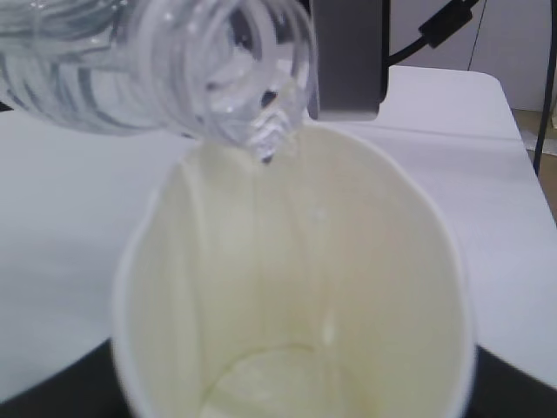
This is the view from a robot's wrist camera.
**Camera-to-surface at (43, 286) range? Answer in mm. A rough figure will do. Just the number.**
257

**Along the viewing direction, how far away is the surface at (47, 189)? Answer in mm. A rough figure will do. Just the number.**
338

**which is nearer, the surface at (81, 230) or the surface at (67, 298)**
surface at (67, 298)

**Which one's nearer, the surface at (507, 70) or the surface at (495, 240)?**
surface at (495, 240)

